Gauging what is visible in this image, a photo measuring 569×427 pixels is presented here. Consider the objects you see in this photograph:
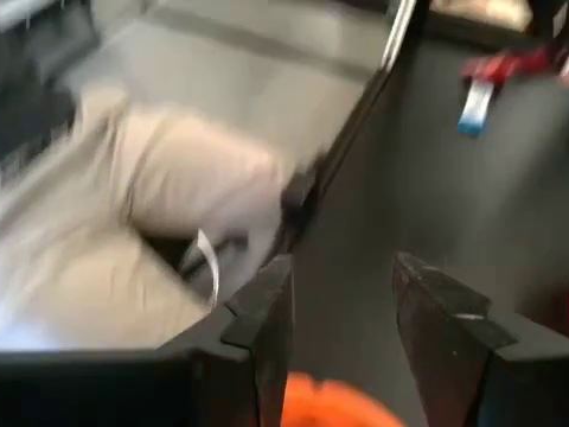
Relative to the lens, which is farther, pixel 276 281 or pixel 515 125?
pixel 515 125

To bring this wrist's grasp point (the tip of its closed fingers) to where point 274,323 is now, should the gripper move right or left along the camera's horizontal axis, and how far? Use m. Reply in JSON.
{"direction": "left", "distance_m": 0.018}

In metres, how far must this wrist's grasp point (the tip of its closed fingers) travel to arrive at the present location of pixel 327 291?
0.30

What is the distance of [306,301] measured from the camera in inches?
15.43

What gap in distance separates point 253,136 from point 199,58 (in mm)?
681

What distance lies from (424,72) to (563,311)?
39.3 cm

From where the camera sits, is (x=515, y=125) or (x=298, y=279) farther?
(x=515, y=125)

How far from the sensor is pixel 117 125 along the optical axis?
686 millimetres

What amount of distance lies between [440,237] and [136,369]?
437 mm

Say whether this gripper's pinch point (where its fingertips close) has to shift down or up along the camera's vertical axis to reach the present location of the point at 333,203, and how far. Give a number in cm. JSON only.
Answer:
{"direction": "up", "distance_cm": 3.0}

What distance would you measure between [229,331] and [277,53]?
86.30 inches

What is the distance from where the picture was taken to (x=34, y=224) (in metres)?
0.56

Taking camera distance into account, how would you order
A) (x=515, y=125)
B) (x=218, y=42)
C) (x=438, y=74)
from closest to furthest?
(x=515, y=125)
(x=438, y=74)
(x=218, y=42)

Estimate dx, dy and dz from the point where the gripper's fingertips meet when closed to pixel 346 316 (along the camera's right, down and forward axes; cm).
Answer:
(4.6, 8.5, 27.4)

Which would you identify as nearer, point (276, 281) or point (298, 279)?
point (276, 281)

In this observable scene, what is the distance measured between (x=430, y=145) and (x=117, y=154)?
0.50 m

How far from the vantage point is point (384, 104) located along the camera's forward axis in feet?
1.82

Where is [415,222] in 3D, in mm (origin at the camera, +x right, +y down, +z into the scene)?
(153, 10, 440)

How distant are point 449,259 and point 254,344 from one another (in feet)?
1.30

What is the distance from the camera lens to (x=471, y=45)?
63.0 cm

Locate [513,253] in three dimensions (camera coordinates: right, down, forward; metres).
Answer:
(0.255, 0.044, 0.413)

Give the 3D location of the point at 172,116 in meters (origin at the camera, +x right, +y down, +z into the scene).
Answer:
(-0.209, -0.181, 0.731)

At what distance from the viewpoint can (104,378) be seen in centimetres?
3.5

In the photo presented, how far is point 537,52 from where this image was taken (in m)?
0.60

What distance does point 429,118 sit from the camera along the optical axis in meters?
0.54

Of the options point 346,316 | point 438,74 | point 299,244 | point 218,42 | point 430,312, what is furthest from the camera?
point 218,42

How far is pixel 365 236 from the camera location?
1.420ft
